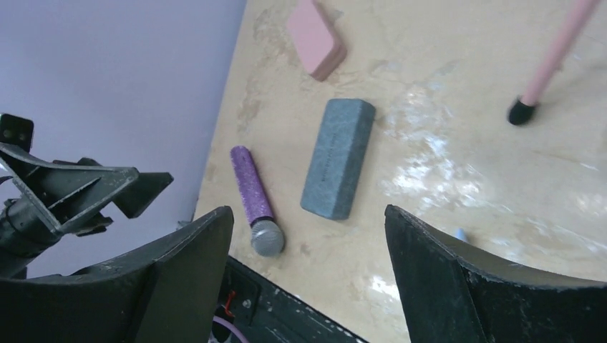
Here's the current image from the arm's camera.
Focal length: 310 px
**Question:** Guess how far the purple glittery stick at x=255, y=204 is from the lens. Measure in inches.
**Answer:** roughly 20.3 inches

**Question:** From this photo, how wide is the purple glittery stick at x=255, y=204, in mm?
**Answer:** roughly 40 millimeters

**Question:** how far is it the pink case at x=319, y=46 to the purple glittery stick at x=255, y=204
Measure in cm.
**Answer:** roughly 27.2 centimeters

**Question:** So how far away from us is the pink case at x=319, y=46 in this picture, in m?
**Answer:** roughly 0.481 meters

